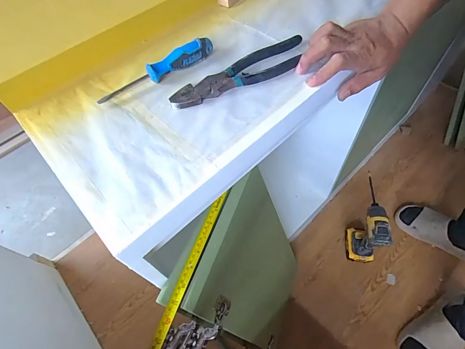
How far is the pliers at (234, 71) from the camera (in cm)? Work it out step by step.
Edge pixels: (170, 105), (301, 54)
Real size across the line of sight ≈ 21.0 cm
Apparent size = √((301 − 170)² + (105 − 54)²) = 141 px
Focal length ≈ 280 px
Depth = focal length × real size / apparent size = 280 × 21.0 / 141 = 41.7 cm
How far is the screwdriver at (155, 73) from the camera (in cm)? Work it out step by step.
Edge pixels: (96, 102), (212, 42)
Real size across the line of sight ≈ 19.5 cm
Apparent size = √((212 − 96)² + (102 − 42)²) = 131 px
Depth = focal length × real size / apparent size = 280 × 19.5 / 131 = 41.7 cm
